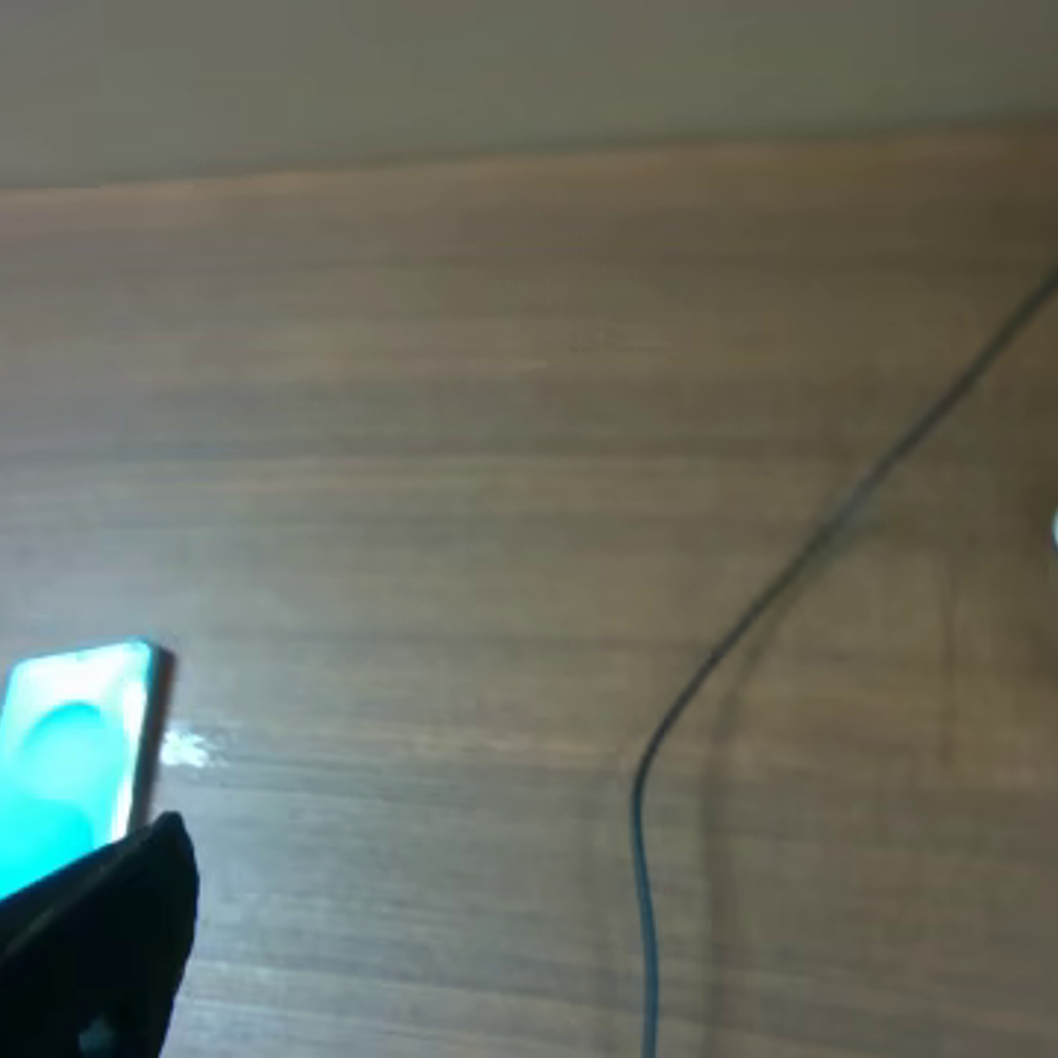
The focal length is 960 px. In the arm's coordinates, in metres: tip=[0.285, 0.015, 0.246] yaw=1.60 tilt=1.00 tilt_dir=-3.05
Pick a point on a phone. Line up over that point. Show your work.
Phone: pixel (60, 803)
Going straight down, the gripper lands at: (733, 1055)
Gap right in the picture ~ -0.268 m
Gap up in the picture ~ 0.088 m
Picture right, in the arm's axes = (cos(yaw), sin(yaw)) = (cos(1.60), sin(1.60)) = (-0.029, 1.000)
Picture up, in the arm's axes = (-sin(yaw), cos(yaw)) = (-1.000, -0.029)
Move = gap right * picture right + gap up * picture up = -0.268 * (-0.029, 1.000) + 0.088 * (-1.000, -0.029) = (-0.080, -0.271) m
Goal = tip + move = (0.285, 0.015) + (-0.080, -0.271) = (0.205, -0.256) m
Distance to move = sqrt((-0.080)**2 + (-0.271)**2) = 0.283 m
Lined up to begin with (within 0.02 m)? 0.283 >= 0.02, so no
